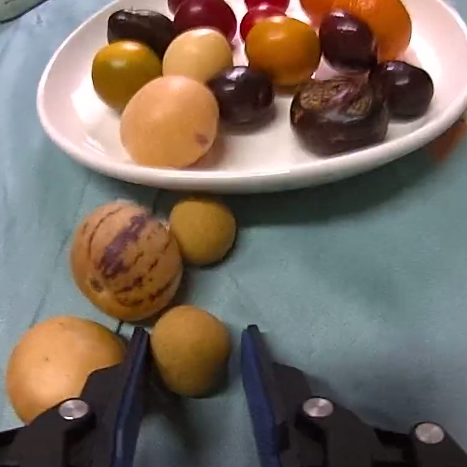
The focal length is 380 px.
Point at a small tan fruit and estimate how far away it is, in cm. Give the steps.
Pixel: (202, 231)
Endpoints: (190, 198), (220, 261)
Apparent span = √((220 - 190)² + (261 - 198)²) = 70 px
Physical span ≈ 2.6 cm
Depth = focal length · physical span / apparent span = 380 · 2.6 / 70 = 14.1 cm
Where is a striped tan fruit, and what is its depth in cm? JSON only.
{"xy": [126, 269], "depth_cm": 11.5}
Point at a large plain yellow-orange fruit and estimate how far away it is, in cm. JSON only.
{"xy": [56, 367], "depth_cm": 10.7}
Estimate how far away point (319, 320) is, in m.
0.12
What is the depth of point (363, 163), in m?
0.11
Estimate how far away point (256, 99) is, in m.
0.16
